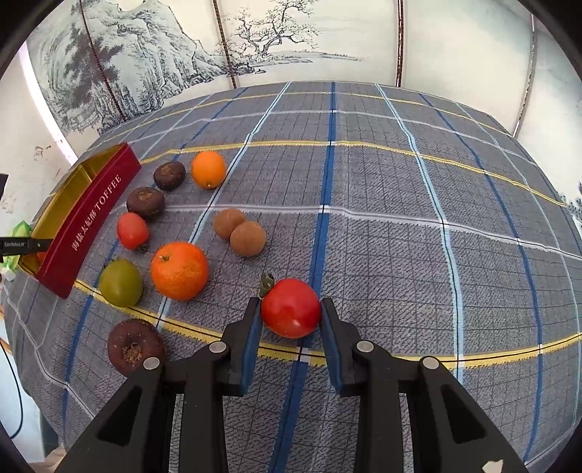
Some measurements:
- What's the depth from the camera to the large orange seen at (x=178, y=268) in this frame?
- 12.6 cm
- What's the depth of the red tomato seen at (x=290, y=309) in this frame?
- 10.3 cm
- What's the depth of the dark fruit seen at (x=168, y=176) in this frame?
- 21.0 cm
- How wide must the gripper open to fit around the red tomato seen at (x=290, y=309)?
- 2.9 cm
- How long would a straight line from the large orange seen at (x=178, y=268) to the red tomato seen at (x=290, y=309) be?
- 7.4 cm
